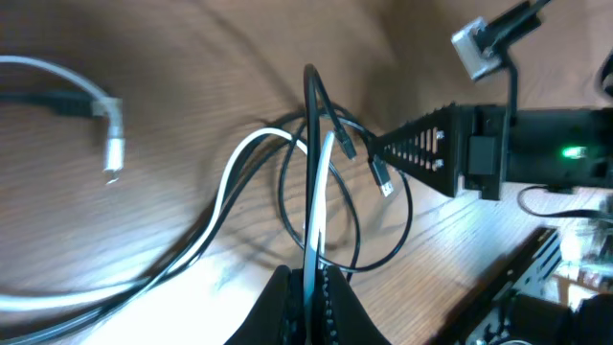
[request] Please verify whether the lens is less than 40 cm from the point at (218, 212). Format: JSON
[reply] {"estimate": true}
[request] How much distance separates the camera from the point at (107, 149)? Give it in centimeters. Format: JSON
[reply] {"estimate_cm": 18.8}
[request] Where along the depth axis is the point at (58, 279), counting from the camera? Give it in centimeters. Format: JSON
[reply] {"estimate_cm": 17.5}
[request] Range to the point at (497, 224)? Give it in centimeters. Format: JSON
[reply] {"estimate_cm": 44.1}
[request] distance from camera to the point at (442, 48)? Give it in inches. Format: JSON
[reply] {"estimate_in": 14.9}
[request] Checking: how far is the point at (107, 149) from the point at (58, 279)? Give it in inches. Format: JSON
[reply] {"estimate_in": 3.1}
